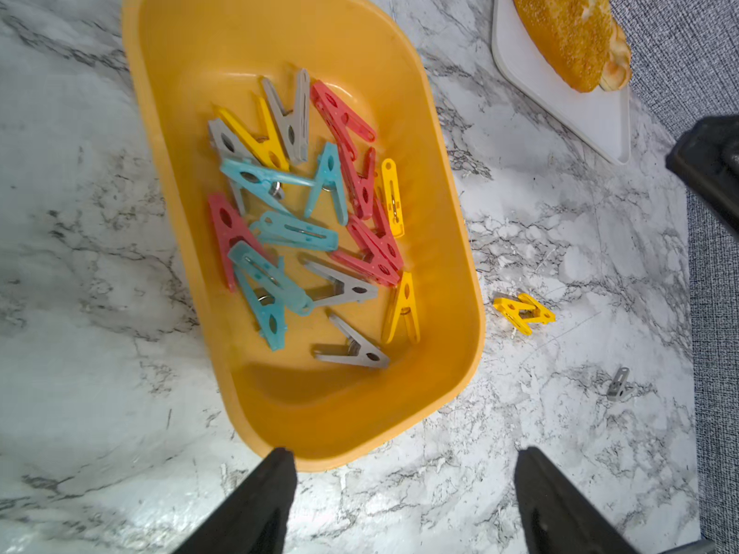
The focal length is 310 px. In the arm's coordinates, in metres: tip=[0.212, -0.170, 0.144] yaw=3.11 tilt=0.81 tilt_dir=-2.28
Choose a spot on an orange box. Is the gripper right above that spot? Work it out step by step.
Orange box: pixel (330, 412)
Spot straight below the gripper: (289, 391)
Error right in the image ≈ 0.022 m
Error up in the image ≈ -0.012 m
Image right, in the arm's axes = (cos(yaw), sin(yaw)) = (cos(3.11), sin(3.11)) = (-1.000, 0.032)
Image up, in the arm's axes = (-sin(yaw), cos(yaw)) = (-0.032, -1.000)
Move = error right × image right + error up × image up = 0.022 × (-1.000, 0.032) + (-0.012) × (-0.032, -1.000) = (-0.022, 0.013) m
New position = tip + move = (0.212, -0.170) + (-0.022, 0.013) = (0.190, -0.157) m
Length of the move = √((-0.022)² + 0.013²) = 0.026 m
Lined up (within 0.02 m)? 0.026 ≥ 0.02, so no
